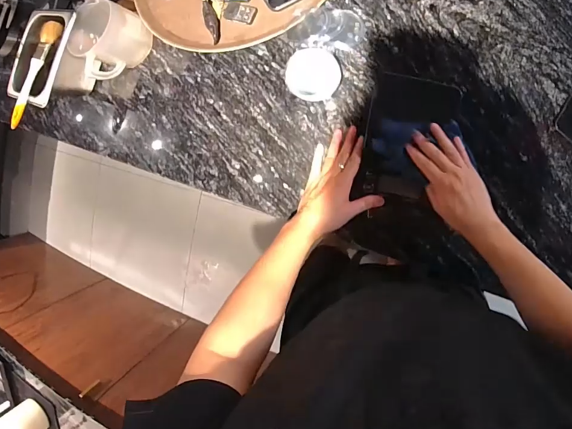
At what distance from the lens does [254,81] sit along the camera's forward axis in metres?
0.579

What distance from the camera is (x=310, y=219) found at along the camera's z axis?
49.9 centimetres

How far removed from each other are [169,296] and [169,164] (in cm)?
122.5

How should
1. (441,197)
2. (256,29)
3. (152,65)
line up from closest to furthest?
(441,197) < (256,29) < (152,65)

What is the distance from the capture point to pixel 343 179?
52.9 cm

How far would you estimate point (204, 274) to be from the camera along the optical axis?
1650 mm

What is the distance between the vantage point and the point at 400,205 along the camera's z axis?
620 mm

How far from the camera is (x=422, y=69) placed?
1.666 feet

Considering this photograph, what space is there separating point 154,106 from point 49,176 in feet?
5.477

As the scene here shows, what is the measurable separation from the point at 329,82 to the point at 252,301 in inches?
12.67

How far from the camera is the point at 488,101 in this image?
19.39 inches

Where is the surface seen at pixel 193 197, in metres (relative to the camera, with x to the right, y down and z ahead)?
(-0.407, -0.080, 1.599)

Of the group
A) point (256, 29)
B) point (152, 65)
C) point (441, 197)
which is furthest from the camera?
point (152, 65)

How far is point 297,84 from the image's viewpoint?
512 mm

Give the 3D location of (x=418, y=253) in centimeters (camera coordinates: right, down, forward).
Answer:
(20.8, 6.1, 55.5)

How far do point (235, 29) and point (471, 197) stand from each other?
1.491ft

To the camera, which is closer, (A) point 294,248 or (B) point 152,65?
(A) point 294,248

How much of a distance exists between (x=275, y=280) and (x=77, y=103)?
0.598 m

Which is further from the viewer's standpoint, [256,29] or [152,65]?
[152,65]

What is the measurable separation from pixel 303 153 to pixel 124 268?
151.3cm

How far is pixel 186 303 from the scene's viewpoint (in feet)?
5.554

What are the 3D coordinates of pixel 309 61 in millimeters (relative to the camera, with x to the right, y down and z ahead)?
(26, -215, 488)
